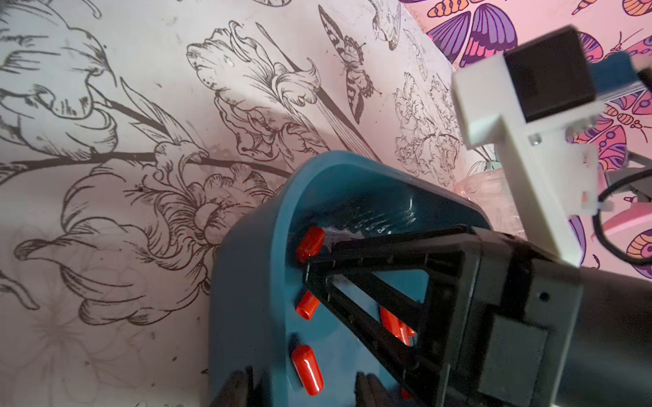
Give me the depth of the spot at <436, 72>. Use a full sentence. Seen from the camera, the spot at <436, 72> lies at a depth of 18.4 in.
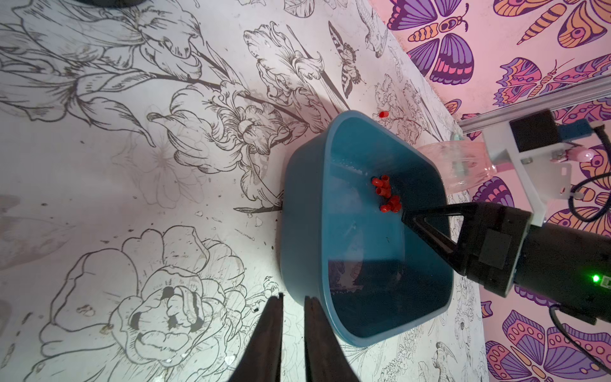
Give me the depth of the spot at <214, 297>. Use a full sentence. Seen from the camera, the spot at <214, 297> lies at a depth of 6.0 in.
